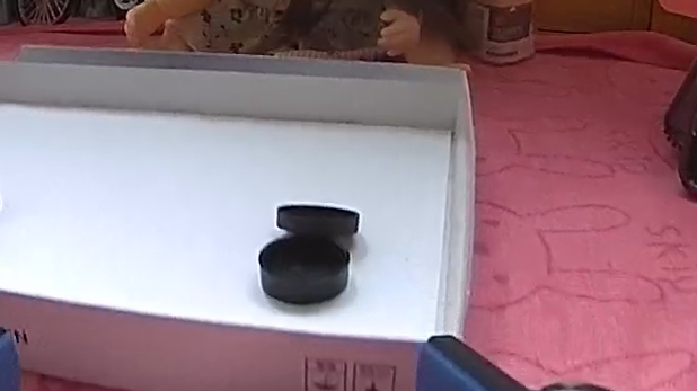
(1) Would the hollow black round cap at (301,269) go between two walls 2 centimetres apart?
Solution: No.
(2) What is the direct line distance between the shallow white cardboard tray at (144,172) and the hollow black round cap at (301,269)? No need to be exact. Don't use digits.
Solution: Twelve centimetres.
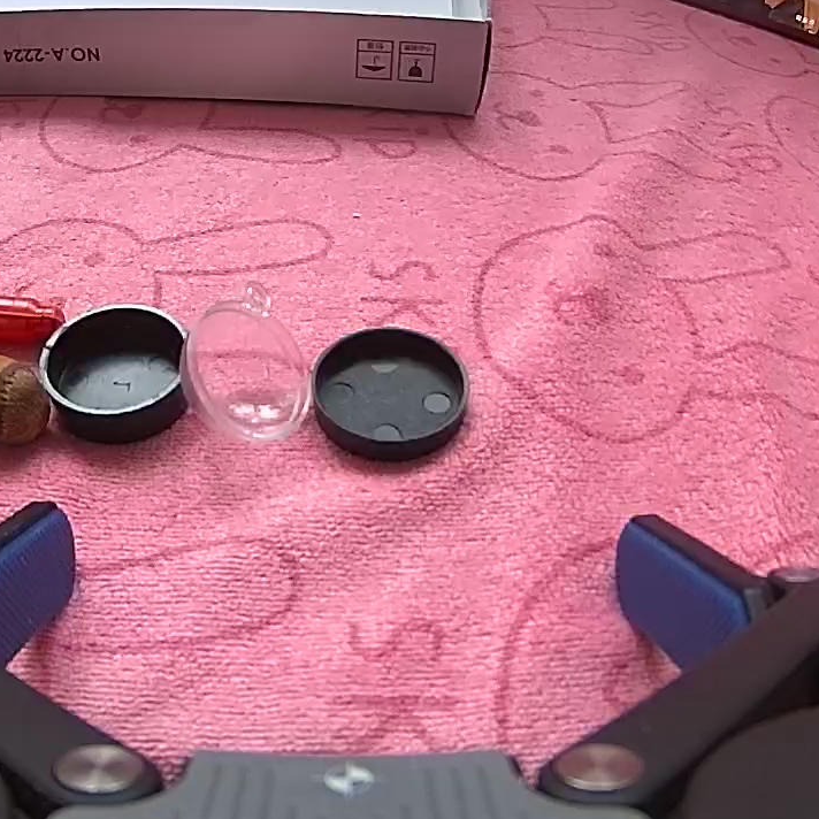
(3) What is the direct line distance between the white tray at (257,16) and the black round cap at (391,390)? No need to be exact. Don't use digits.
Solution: Fifteen centimetres.
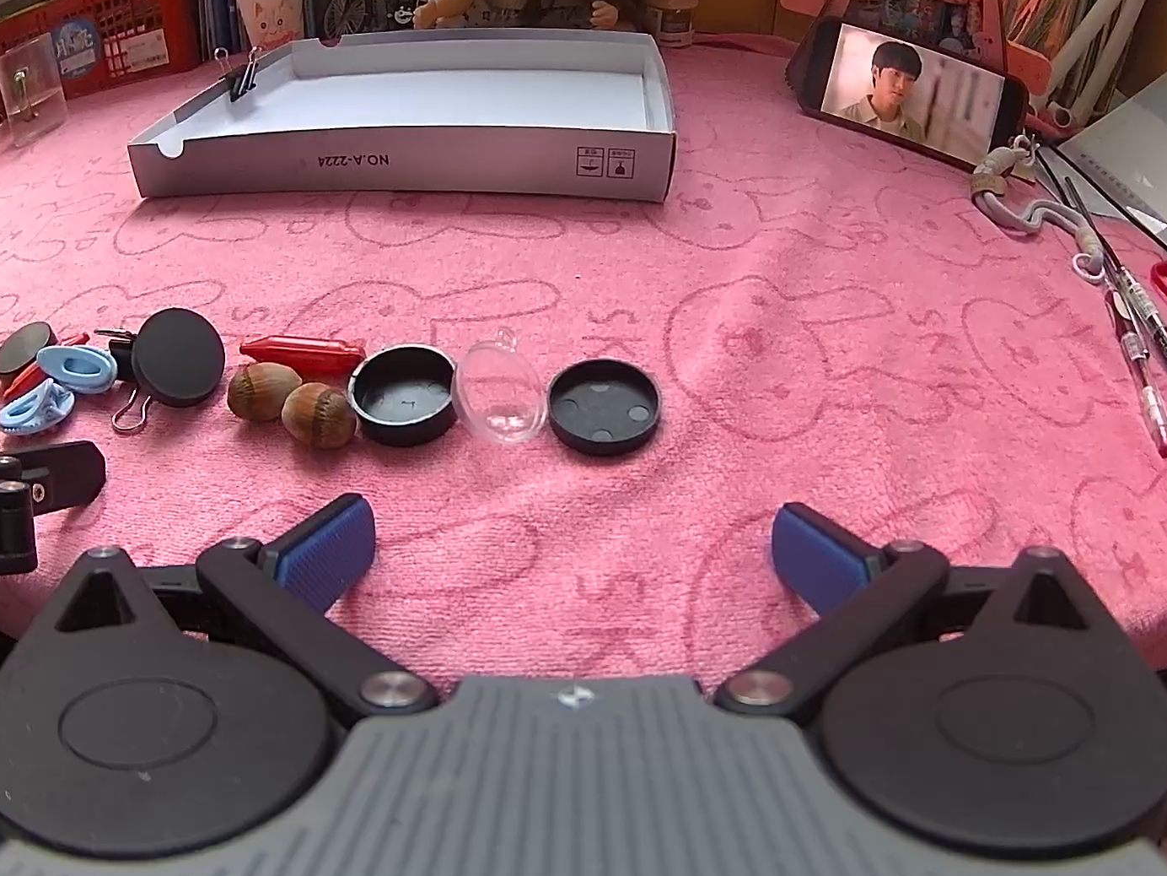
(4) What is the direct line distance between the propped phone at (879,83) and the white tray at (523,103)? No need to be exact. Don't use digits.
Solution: Twenty-five centimetres.
